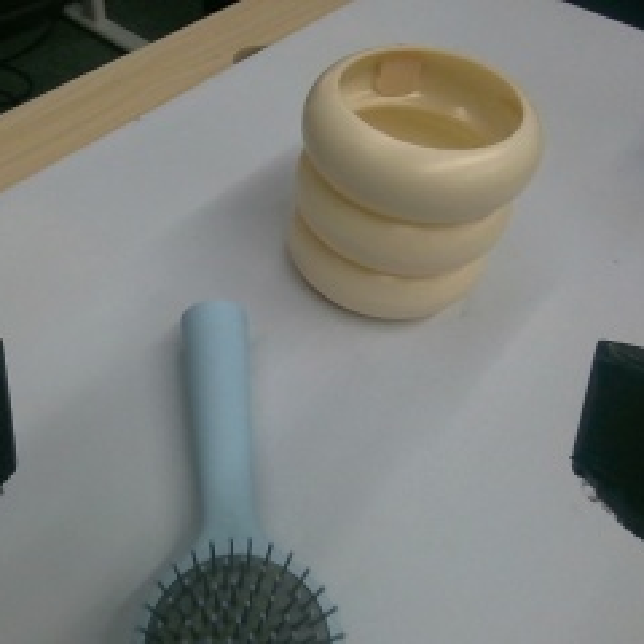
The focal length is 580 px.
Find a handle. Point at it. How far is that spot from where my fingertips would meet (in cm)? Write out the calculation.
Where the fingertips would meet: at (291, 360), depth ≈ 11.4 cm
Handle: at (216, 328), depth ≈ 26.3 cm
Forward = object depth − fingertip depth = 26.3 − 11.4 = 14.9 cm
Right of the fingertips ≈ -2.1 cm
Down from the fingertips ≈ -0.5 cm
Total distance = √(forward² + right² + down²) = √(14.9² + (-2.1)² + (-0.5)²) = 15.1 cm
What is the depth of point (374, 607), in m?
0.22
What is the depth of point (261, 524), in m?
0.23
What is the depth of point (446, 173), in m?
0.22
